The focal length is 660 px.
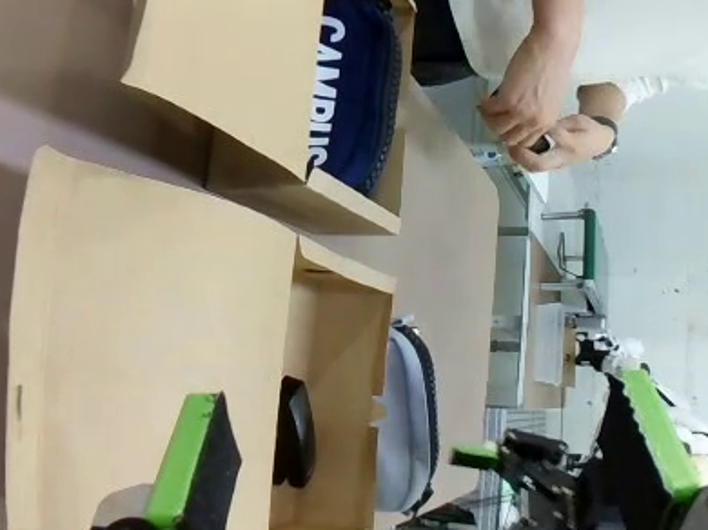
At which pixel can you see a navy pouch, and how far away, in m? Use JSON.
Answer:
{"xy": [353, 86], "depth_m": 0.563}

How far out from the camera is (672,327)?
313.9 centimetres

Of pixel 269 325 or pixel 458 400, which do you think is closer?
pixel 269 325

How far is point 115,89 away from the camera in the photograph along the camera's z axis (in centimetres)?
38.9

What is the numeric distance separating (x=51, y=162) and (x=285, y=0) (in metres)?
0.197

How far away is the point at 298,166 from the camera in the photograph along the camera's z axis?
0.432 meters

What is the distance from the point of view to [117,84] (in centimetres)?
39.1

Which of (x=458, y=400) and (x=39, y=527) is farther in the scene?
(x=458, y=400)

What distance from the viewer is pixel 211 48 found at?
1.075 ft

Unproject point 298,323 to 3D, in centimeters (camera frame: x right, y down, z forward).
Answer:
(-5.2, 5.5, 61.1)

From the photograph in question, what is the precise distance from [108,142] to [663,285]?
336.0cm

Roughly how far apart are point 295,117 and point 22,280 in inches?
8.64

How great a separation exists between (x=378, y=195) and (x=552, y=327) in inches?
74.13

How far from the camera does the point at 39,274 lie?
270mm

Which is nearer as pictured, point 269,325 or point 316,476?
point 269,325

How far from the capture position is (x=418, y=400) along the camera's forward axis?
0.674 metres

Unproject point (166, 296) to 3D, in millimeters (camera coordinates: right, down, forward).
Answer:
(-99, 17, 339)

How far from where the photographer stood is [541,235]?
2189 mm
